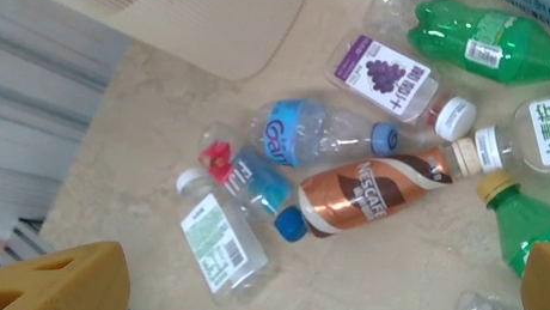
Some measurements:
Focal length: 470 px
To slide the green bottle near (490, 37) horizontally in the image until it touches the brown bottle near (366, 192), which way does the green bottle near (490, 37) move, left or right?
left
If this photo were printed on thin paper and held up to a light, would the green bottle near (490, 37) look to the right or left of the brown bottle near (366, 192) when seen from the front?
right
